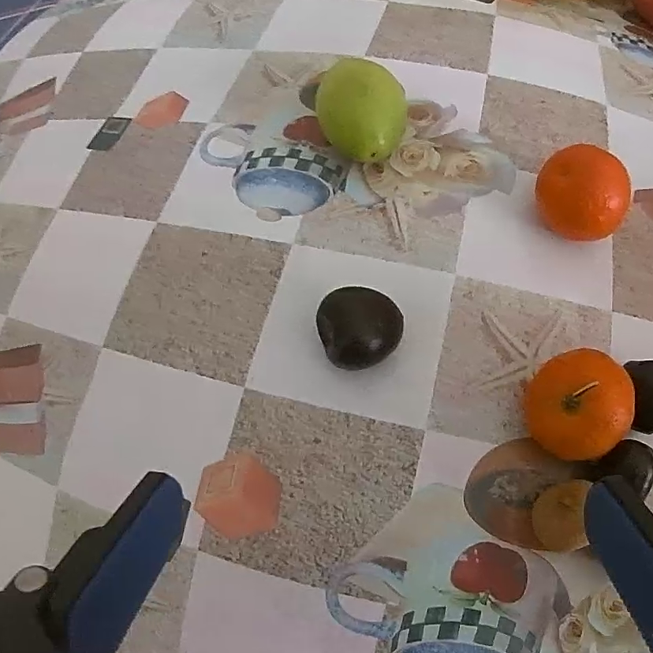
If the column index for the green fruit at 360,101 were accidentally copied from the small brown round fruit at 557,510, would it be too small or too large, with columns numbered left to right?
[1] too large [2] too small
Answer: [1]
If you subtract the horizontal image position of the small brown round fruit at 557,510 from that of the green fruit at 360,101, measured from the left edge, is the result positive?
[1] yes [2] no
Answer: [2]
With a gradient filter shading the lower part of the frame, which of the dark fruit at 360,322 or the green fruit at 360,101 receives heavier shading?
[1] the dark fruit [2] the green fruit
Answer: [1]
